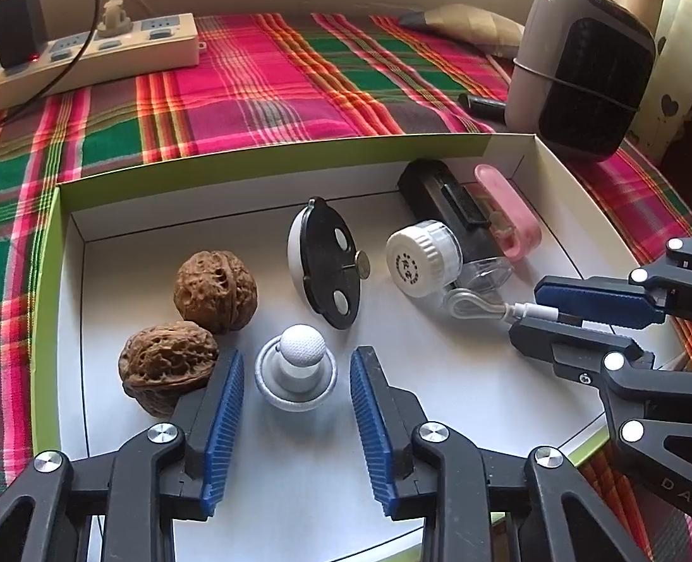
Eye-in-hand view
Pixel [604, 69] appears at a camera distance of 7.6 in.
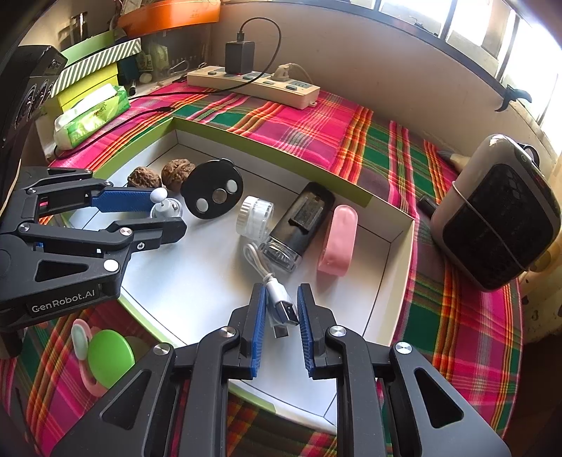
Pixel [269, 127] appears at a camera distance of 9.3 in.
